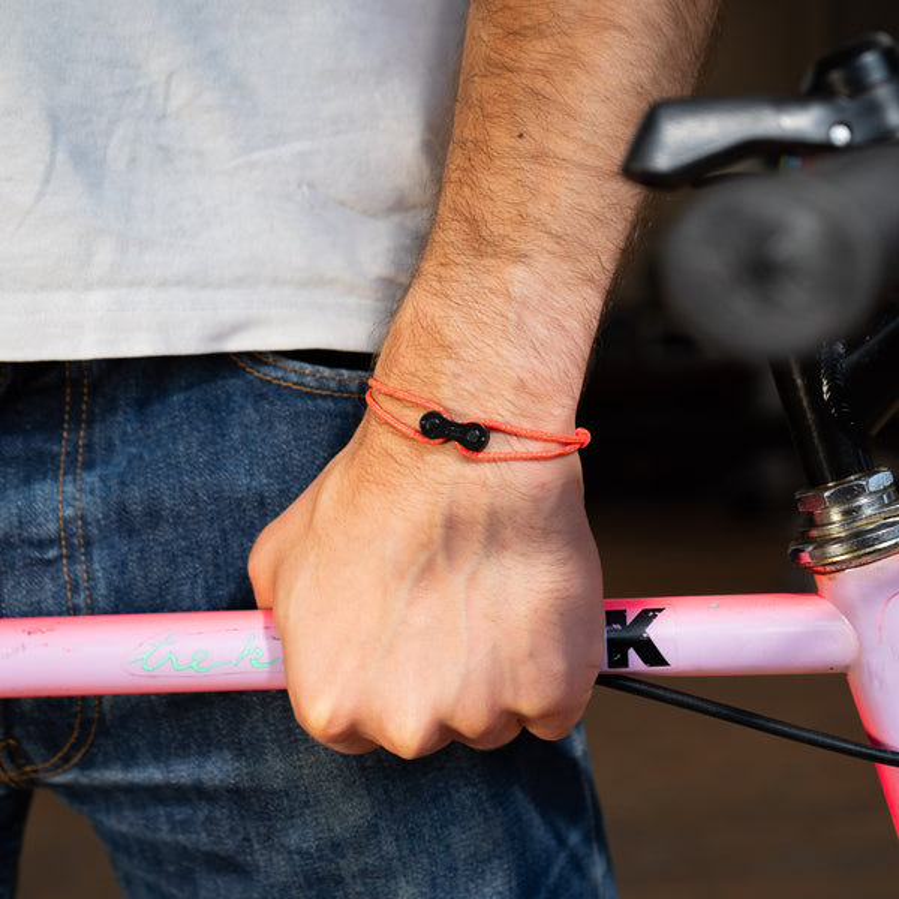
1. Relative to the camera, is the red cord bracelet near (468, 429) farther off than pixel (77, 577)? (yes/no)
No
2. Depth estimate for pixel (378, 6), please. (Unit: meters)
That's 0.507 m.
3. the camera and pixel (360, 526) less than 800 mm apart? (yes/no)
Yes
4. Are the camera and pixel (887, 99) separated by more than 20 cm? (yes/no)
Yes
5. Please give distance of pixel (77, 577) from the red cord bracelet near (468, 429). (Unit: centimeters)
That's roughly 16.2 cm.
